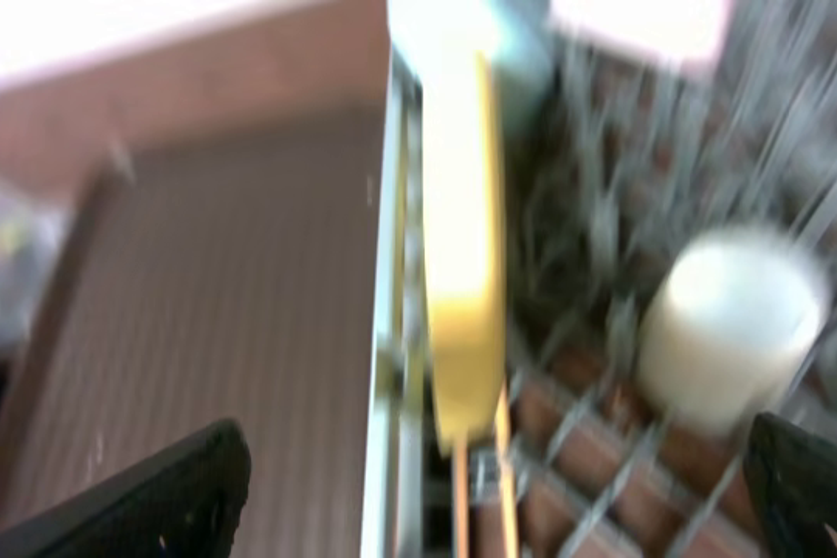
Prompt: I need the offset from my fingertips to the plate at (459, 233) along my own left/right, up/down and forward/back axes. Answer in a sentence.
Response: Using the gripper's own axes, the move from the fingertips to the plate at (459, 233) is 0.8 centimeters to the left, 2.4 centimeters up and 6.1 centimeters forward.

